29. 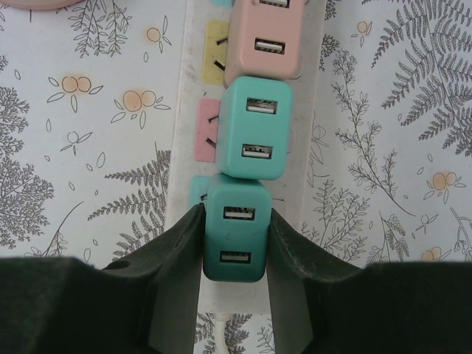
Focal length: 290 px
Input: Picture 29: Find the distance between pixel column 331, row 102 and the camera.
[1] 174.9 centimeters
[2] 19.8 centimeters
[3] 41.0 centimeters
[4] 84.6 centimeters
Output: 2
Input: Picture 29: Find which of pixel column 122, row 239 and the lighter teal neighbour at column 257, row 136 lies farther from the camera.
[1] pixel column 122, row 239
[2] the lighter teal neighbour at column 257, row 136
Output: 1
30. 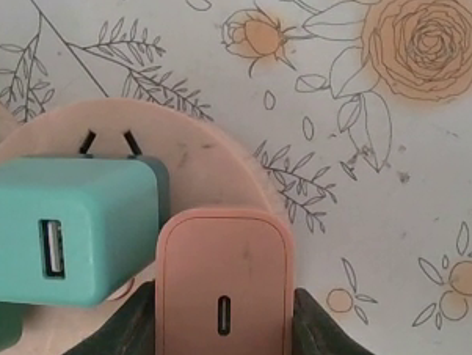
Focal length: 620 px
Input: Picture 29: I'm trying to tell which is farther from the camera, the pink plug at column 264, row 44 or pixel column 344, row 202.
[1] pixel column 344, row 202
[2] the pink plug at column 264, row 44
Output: 1
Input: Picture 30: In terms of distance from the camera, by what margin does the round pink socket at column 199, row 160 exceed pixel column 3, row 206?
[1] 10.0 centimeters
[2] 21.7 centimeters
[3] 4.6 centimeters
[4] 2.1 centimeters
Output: 3
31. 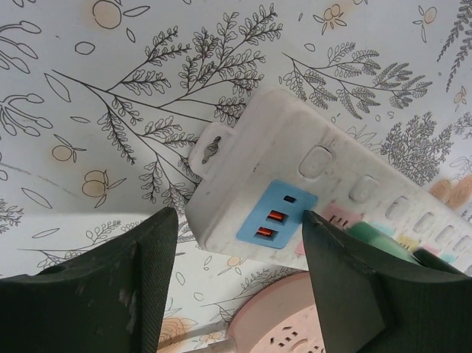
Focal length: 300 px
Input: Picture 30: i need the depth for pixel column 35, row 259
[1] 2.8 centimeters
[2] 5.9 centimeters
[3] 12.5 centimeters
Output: 3
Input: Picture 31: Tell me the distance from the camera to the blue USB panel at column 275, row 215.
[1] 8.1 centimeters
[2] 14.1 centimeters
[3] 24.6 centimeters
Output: 2
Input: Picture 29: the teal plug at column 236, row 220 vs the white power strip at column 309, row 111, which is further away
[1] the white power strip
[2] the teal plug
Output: 1
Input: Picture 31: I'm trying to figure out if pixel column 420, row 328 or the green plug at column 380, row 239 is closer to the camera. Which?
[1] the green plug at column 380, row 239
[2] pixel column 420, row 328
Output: 2
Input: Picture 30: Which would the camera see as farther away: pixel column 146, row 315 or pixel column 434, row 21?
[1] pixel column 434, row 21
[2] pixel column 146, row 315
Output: 1
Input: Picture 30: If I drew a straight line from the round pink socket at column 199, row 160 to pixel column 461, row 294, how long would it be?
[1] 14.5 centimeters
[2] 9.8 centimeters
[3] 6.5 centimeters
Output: 2
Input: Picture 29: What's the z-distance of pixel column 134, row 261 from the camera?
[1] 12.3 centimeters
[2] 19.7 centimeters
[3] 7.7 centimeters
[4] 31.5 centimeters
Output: 3
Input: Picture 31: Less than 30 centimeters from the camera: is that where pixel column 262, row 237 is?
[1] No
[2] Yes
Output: 2
